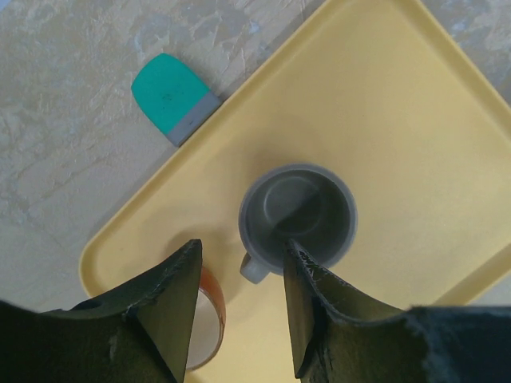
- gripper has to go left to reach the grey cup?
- No.
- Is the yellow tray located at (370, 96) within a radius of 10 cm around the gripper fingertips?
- No.
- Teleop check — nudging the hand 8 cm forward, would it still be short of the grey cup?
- No.
